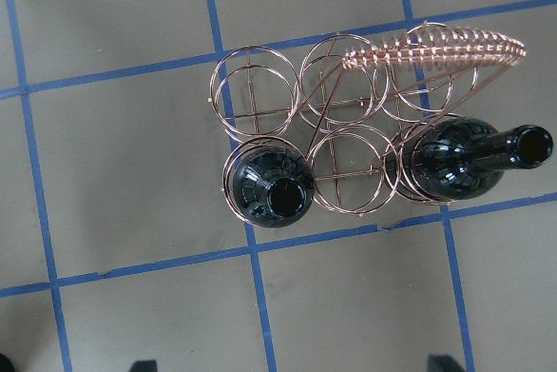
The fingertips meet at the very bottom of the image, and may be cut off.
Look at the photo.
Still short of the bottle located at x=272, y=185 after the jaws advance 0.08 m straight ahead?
Yes.
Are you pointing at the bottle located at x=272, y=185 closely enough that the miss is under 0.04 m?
No.
